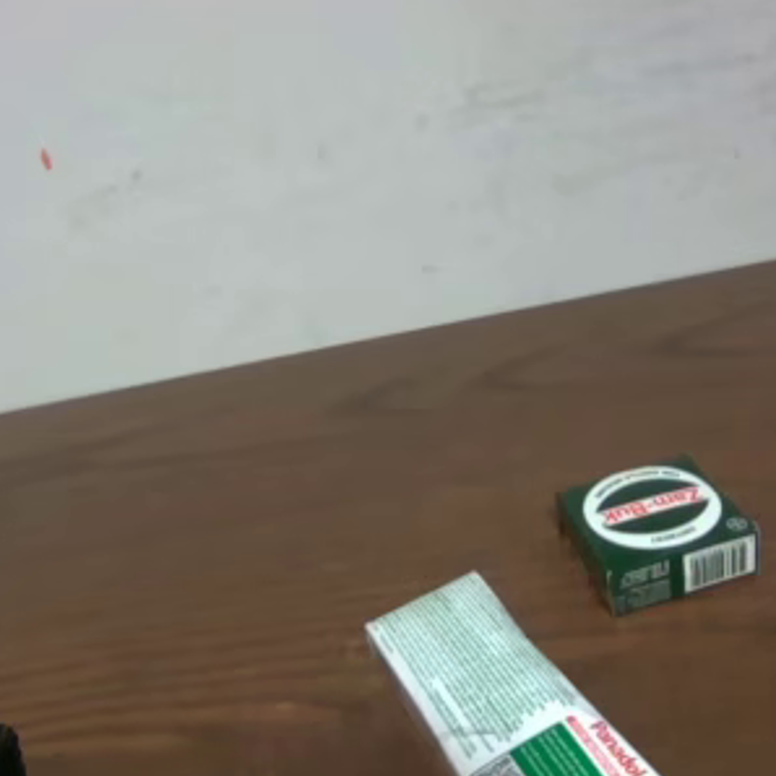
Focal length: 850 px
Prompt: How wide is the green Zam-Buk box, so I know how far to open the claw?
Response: 2.6 in

